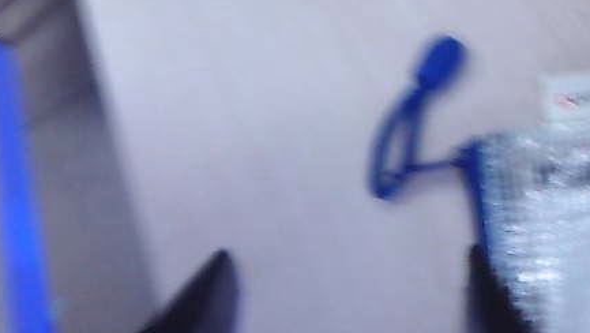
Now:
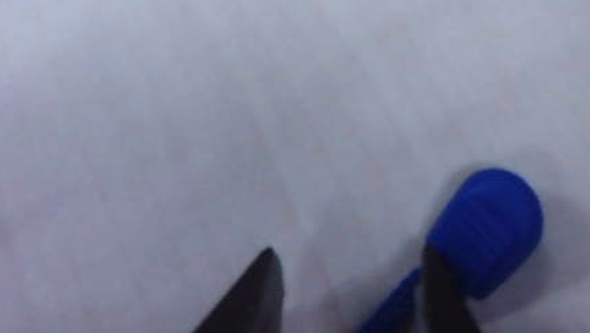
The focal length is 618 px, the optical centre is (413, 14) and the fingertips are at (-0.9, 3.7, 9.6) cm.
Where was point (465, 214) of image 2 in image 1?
[427, 57]
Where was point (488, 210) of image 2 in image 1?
[436, 54]
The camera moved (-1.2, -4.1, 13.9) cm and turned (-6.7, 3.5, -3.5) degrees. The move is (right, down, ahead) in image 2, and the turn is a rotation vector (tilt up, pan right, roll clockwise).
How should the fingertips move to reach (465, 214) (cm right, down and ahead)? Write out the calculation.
In image 1: (427, 57)
Lens distortion: small
With the camera's turn undone = (427, 57) rotated by (6.7, -3.5, 3.5) degrees = (389, -16)
Shift in y = -16 - 214 = -230 px
Pixels from centre = -16 - 14 = -30 px
Depth = (focal length * move down - pixels from centre * move ahead) / shift = (618 * (-4.1) - (-30) * 13.9) / (-230) = (-2533.8 - (-417)) / (-230) = -2116.8 / (-230) = 9.2 cm
Right of the camera = (x - centre x) * depth / focal length = (465 - 413) * 9.2 / 618 = 0.8 cm
Down from the camera = (y - centre y) * depth / focal length = (214 - 14) * 9.2 / 618 = 3.0 cm
From the fingertips = (right, down, depth) - fingertips = (0.8, 3.0, 9.2) - (-0.9, 3.7, 9.6) = (1.7, -0.7, -0.4) cm
Between the fingers? yes
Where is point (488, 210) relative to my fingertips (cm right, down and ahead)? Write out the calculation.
In image 1: (436, 54)
Lens distortion: small
With the camera's turn undone = (436, 54) rotated by (6.7, -3.5, 3.5) degrees = (398, -18)
Shift in y = -18 - 210 = -228 px
Pixels from centre = -18 - 14 = -32 px
Depth = (focal length * move down - pixels from centre * move ahead) / shift = (618 * (-4.1) - (-32) * 13.9) / (-228) = (-2533.8 - (-444.8)) / (-228) = -2089 / (-228) = 9.2 cm
Right of the camera = (x - centre x) * depth / focal length = (488 - 413) * 9.2 / 618 = 1.1 cm
Down from the camera = (y - centre y) * depth / focal length = (210 - 14) * 9.2 / 618 = 2.9 cm
From the fingertips = (right, down, depth) - fingertips = (1.1, 2.9, 9.2) - (-0.9, 3.7, 9.6) = (2.0, -0.8, -0.4) cm
Between the fingers? yes
